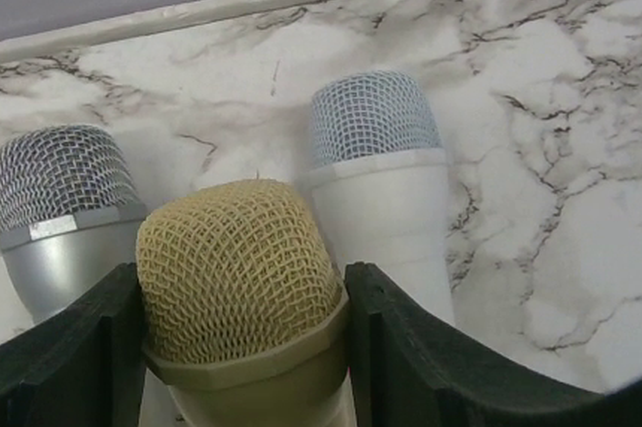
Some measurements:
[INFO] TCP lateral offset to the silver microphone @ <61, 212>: Left 0.056 m.
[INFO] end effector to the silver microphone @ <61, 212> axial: 0.027 m.
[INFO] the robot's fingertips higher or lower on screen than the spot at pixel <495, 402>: Higher.
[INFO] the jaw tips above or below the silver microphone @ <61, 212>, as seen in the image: Below.
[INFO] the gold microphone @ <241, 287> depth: 0.118 m.
